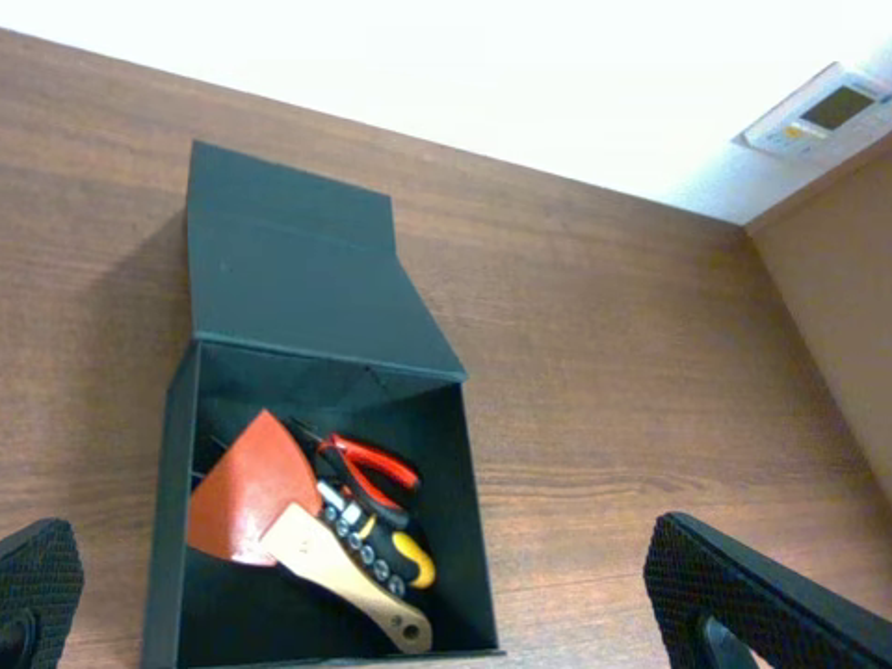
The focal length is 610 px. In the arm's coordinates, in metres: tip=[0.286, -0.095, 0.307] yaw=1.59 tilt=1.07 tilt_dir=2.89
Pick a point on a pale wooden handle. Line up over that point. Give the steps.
Pale wooden handle: pixel (301, 545)
Going straight down, the gripper lands at: (121, 657)
Error right in the image ≈ 0.092 m
Error up in the image ≈ 0.064 m
Image right, in the arm's axes = (cos(yaw), sin(yaw)) = (cos(1.59), sin(1.59)) = (-0.019, 1.000)
Image up, in the arm's axes = (-sin(yaw), cos(yaw)) = (-1.000, -0.019)
Move = error right × image right + error up × image up = 0.092 × (-0.019, 1.000) + 0.064 × (-1.000, -0.019) = (-0.066, 0.091) m
New position = tip + move = (0.286, -0.095) + (-0.066, 0.091) = (0.220, -0.004) m
Distance to move = √((-0.066)² + 0.091²) = 0.112 m
Lined up before moving (within 0.02 m)? 0.112 ≥ 0.02, so no
